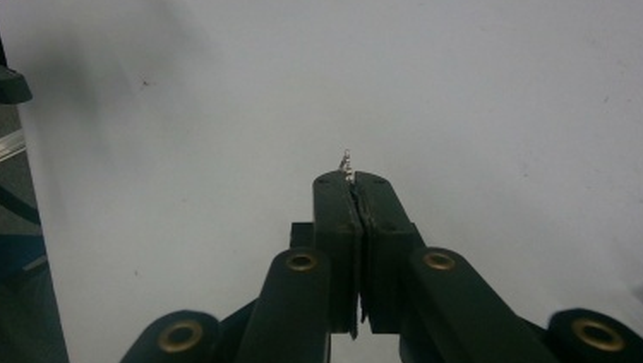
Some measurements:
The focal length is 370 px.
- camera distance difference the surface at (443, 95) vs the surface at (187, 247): 29 mm
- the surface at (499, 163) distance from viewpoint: 183 mm
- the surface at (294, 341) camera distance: 54 mm
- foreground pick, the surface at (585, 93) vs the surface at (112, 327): the surface at (112, 327)
